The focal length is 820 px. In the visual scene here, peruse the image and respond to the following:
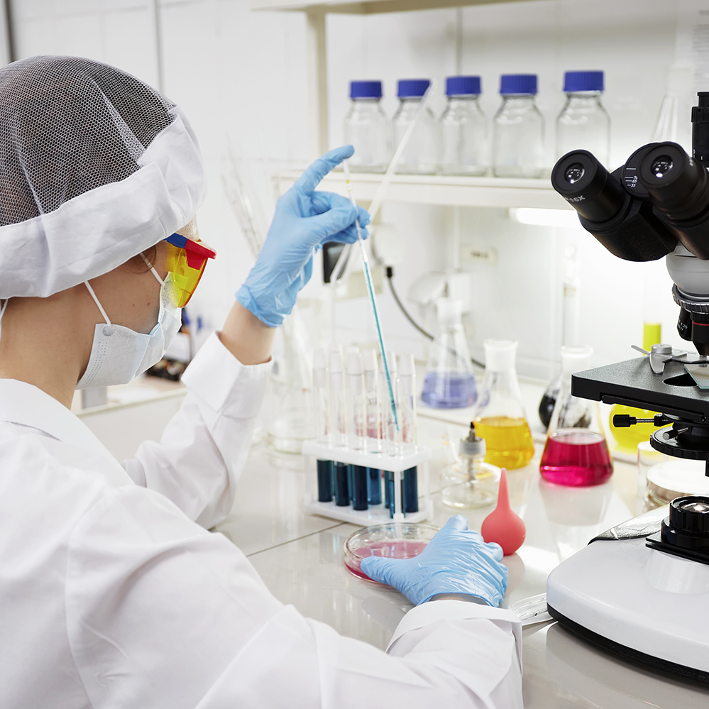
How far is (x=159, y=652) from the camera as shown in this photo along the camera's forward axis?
71 cm

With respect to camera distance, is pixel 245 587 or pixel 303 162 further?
pixel 303 162

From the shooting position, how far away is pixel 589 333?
1996 mm

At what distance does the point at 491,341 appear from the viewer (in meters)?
1.66

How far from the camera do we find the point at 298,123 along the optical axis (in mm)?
2744

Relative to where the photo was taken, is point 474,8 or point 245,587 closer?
point 245,587

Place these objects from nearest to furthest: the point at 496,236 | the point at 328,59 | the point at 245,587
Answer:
the point at 245,587 → the point at 496,236 → the point at 328,59

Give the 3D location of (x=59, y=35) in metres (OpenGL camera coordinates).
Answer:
(-1.36, 1.48, -3.81)

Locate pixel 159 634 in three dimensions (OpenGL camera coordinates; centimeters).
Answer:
(-17, -24, -70)

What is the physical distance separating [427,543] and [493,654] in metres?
0.44

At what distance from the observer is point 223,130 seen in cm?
304

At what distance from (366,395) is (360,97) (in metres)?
0.73

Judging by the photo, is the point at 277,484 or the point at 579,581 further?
the point at 277,484

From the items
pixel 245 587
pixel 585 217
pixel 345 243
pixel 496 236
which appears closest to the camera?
pixel 245 587

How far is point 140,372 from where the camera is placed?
3.34 feet

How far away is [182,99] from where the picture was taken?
10.5 feet

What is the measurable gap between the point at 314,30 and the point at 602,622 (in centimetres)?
151

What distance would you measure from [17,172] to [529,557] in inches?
35.0

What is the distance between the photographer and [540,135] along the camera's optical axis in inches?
68.0

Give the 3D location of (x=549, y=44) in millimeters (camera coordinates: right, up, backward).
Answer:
(450, 715, -1896)

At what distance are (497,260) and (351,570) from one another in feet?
3.75

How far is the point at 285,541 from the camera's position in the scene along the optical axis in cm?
135

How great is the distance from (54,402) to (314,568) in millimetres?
541
